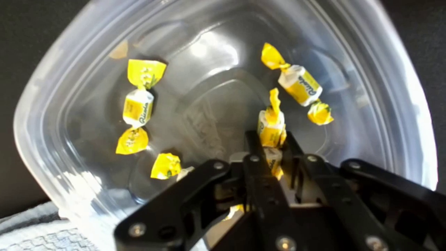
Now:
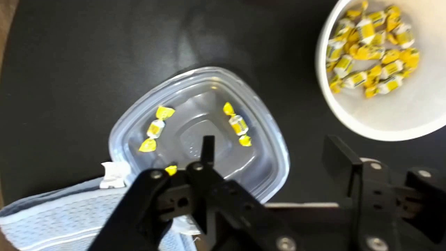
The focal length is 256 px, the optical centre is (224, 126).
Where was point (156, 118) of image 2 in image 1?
[133, 85]
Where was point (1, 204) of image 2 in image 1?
out of view
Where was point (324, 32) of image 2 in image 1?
out of view
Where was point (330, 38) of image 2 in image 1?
out of view
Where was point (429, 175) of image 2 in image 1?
on the gripper
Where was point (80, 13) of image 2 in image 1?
out of view
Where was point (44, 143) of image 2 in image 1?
out of view
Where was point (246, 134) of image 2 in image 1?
[320, 100]
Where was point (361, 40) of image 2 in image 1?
out of view
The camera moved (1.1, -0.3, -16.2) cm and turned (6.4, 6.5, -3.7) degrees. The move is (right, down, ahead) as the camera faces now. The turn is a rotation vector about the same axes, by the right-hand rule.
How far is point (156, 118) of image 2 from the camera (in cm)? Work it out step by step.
Match in image 1: (133, 85)
Lens distortion: small
Without the rotation = (133, 85) rotated by (-6.4, -6.5, 3.7) degrees = (102, 106)
Disparity in x = 102 - 156 = -54 px
Pixels from centre = 102 - 224 = -122 px
Depth = (focal length × move right - pixels from centre × move ahead) / disparity = (256 × 1.1 - (-122) × (-16.2)) / (-54) = (281.6 - 1976.4) / (-54) = -1694.8 / (-54) = 31.4 cm
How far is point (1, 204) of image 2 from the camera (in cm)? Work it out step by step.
Match in image 1: out of view, so can't triangulate
Depth by eye ≈ 35.1 cm
